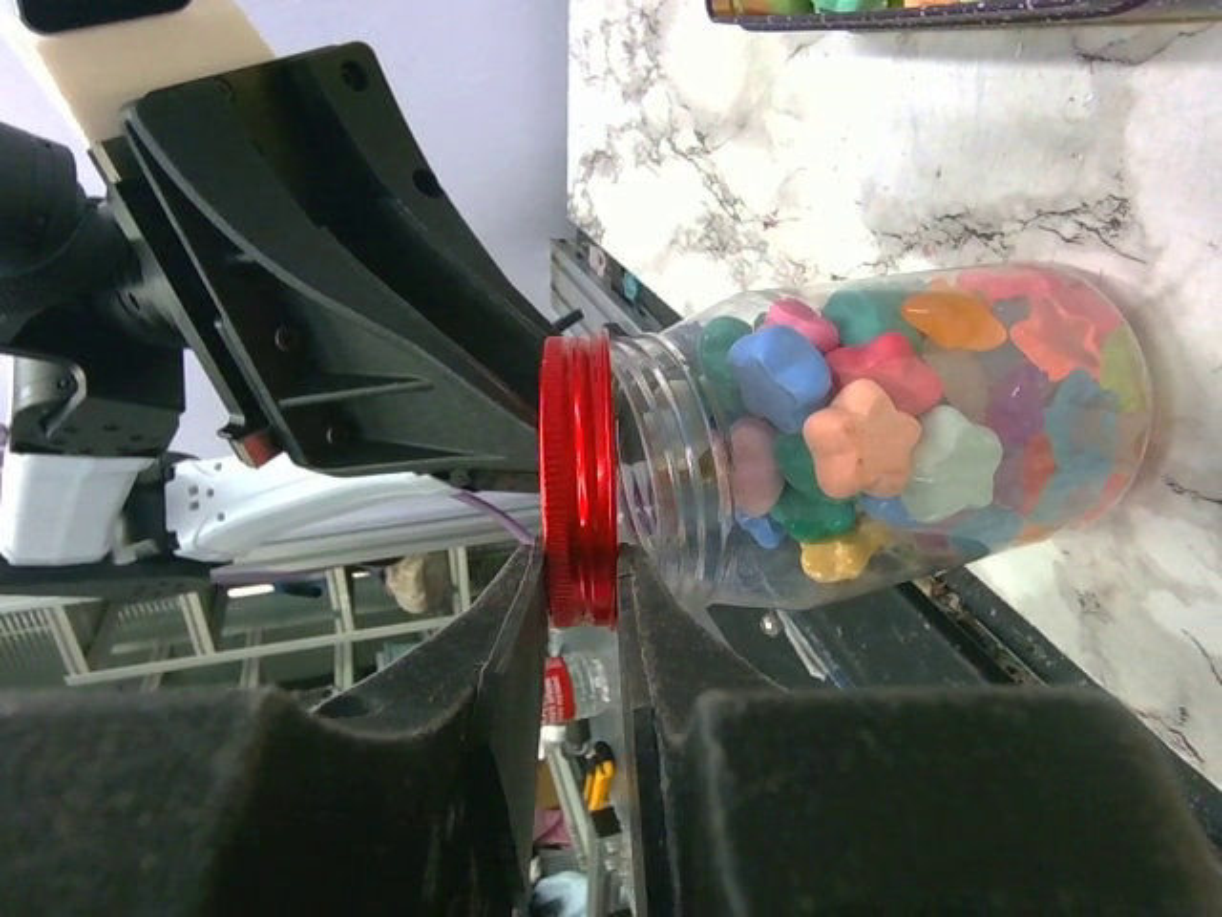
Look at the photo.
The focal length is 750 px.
Please work out how wide the jar at <808, 447> is. (in inches) -> 2.7 in.
Please work out how wide the red cap at <579, 469> is. (in inches) -> 0.5 in.
How much does the red cap at <579, 469> measure along its longest side (inches)? -> 2.1 in.
Please tell me the depth of the red cap at <579, 469> as seen from the camera. (in inches) -> 5.2 in.
